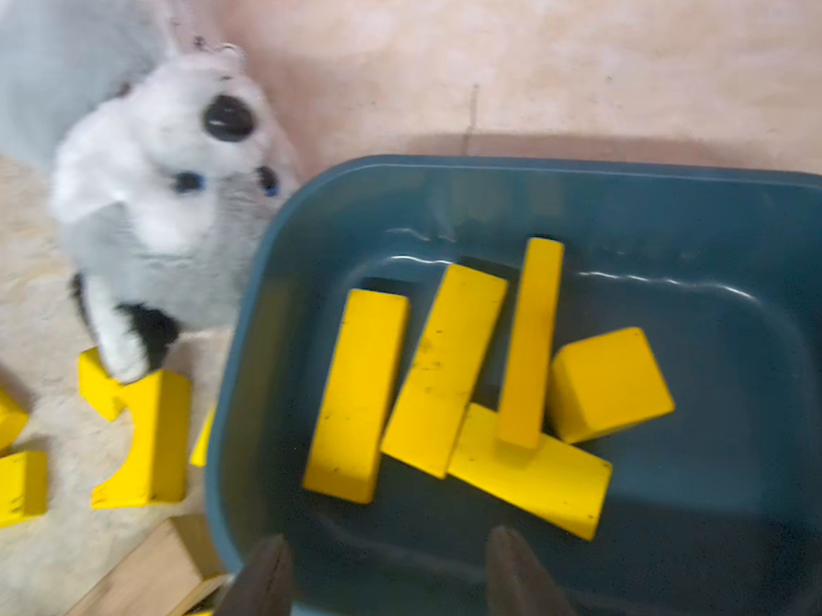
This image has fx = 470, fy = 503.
What's the along-axis gap between the gripper tips and the yellow block at pixel x=460, y=324? (Unit: centimeters)
13.1
For the fingers to point straight at the grey-and-white plush dog at pixel x=94, y=78, how much horizontal and vertical travel is needed? (Unit: centimeters) Use signs: + is right and up.
-12.9, 7.8
what's the side-to-side gap from the fingers to the yellow block at pixel x=460, y=324
(Unit: centimeters) Use signs: + is right.
3.4
What's the move from fingertips to the dark teal plastic tub at pixel x=807, y=579, per gripper axis? (Unit: centimeters) Positive means right and up and forward.
15.9, -7.8, 5.4
